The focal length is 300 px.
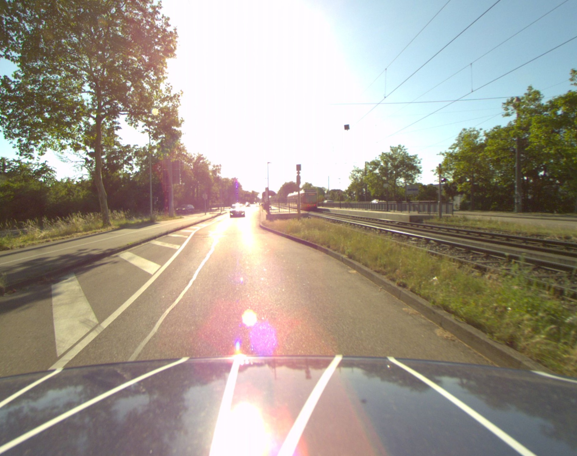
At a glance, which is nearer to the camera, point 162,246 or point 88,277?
point 88,277

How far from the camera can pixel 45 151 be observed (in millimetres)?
15809

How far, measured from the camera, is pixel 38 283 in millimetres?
5875

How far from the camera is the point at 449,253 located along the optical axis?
9.64m

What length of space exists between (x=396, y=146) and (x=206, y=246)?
194 feet

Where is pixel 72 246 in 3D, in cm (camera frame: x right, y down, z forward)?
(-864, 79, 1056)

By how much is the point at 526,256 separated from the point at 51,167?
47.8 meters

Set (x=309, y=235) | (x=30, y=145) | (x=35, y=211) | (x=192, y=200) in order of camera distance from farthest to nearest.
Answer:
(x=192, y=200)
(x=35, y=211)
(x=30, y=145)
(x=309, y=235)

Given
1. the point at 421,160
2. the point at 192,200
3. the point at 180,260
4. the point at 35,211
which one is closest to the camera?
the point at 180,260

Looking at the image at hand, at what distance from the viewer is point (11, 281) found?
19.2 ft

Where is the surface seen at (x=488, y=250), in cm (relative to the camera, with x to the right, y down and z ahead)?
(537, 57, 944)

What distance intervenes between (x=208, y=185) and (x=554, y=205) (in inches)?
2369

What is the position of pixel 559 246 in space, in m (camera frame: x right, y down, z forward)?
(7.72, 0.47, 10.35)

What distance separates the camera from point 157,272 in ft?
24.1

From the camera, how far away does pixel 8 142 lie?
45.5ft

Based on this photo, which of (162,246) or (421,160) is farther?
(421,160)

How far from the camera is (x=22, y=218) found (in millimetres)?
26247

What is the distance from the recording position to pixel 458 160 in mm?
43779

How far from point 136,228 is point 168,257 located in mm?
11157

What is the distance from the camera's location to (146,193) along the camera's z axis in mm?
60663

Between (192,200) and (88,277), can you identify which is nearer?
(88,277)

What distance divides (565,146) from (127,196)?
51775mm

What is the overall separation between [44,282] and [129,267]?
212 cm
